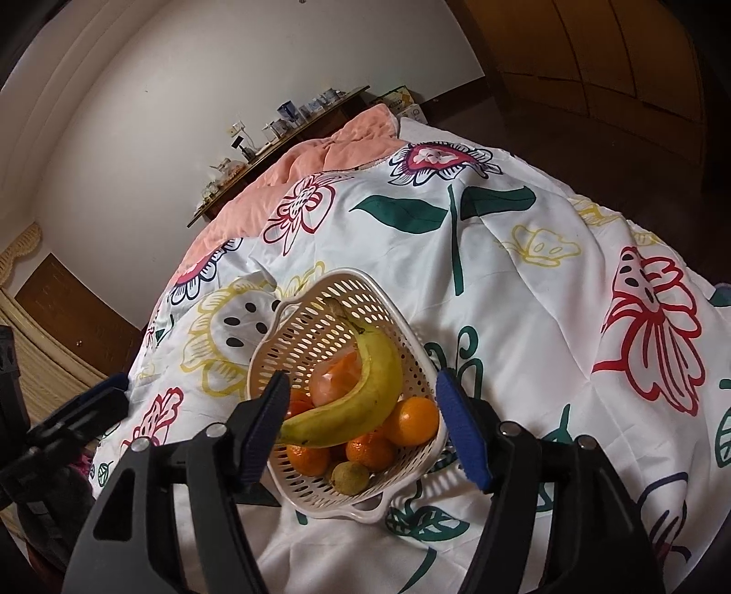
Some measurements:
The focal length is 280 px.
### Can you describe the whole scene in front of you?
I see a room with a bed covered by a white sheet printed with colourful flowers and leaves, and a basket of fruit resting on it. Behind the bed are a peach-coloured blanket and a wooden ledge cluttered with small items against a pale wall. My gripper's dark jaws with blue pads are on either side of the basket.

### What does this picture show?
It shows a gripper reaching toward a basket of fruit, including a banana and some oranges, on a bed with a flowery cover.

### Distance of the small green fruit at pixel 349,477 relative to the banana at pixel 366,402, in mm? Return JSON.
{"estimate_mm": 58}

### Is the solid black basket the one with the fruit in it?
The basket with the fruit in it is pale cream and full of holes, not solid black.

